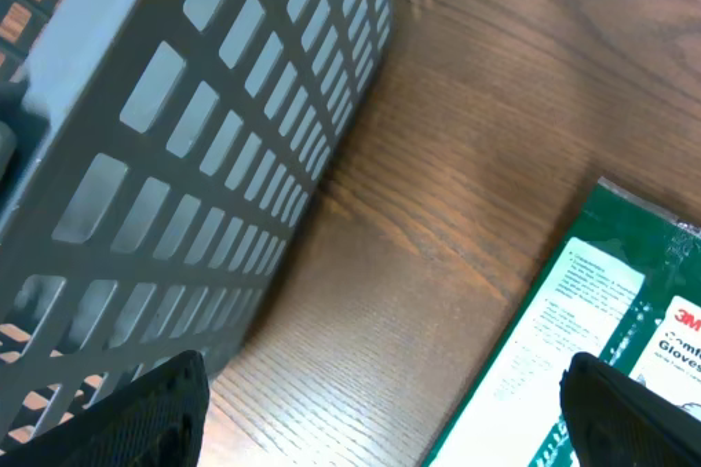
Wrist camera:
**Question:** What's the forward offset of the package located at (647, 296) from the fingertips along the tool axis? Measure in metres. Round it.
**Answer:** 0.16 m.

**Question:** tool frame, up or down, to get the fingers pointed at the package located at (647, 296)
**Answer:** Down.

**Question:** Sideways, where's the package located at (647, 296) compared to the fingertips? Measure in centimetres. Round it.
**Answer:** Right 17 cm.

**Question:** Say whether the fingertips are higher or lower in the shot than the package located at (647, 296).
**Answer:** Lower.

